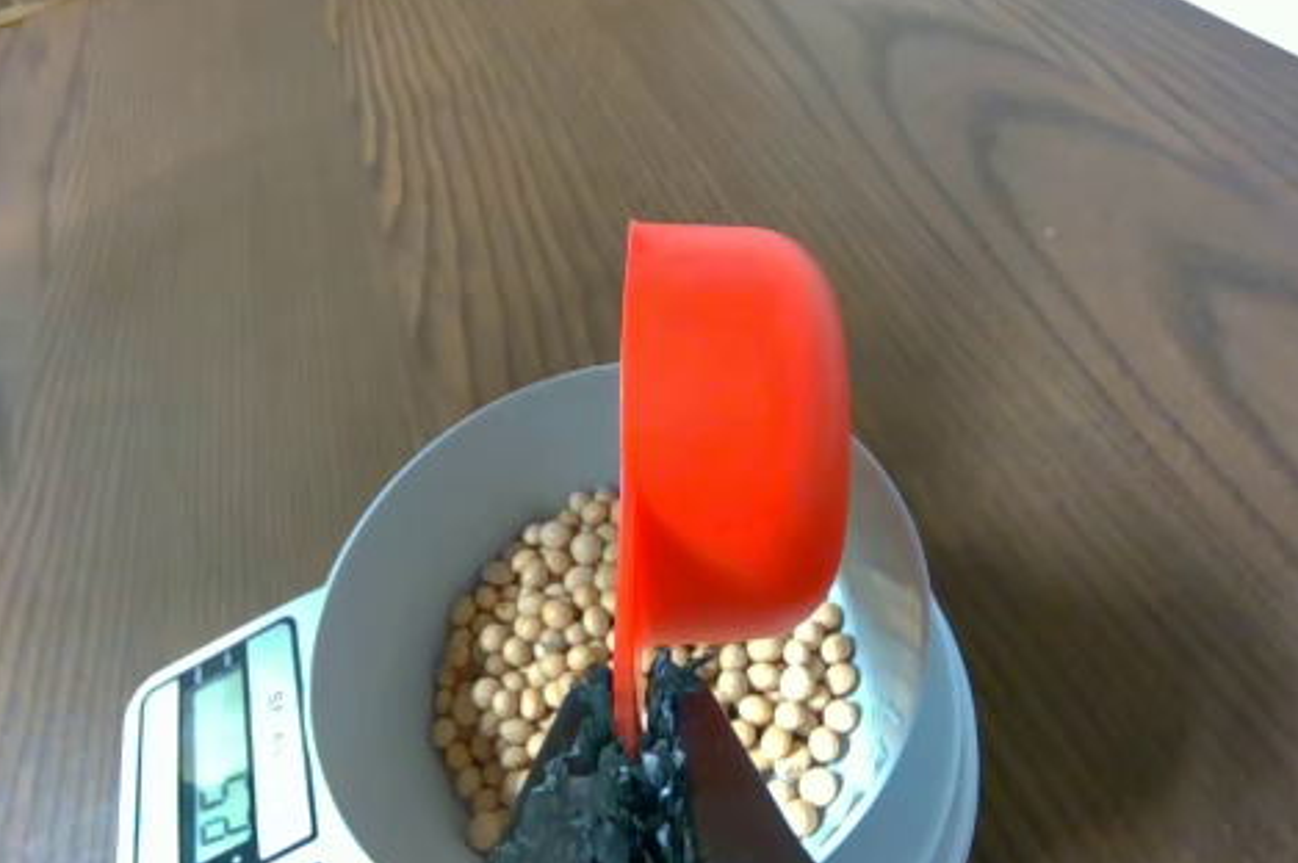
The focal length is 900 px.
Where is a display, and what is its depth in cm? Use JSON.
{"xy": [217, 701], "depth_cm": 25.7}
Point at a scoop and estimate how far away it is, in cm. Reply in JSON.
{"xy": [734, 349], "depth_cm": 10.2}
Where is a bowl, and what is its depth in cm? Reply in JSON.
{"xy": [529, 452], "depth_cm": 21.5}
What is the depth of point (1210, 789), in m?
0.20
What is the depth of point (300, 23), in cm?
59.7
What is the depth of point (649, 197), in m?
0.38
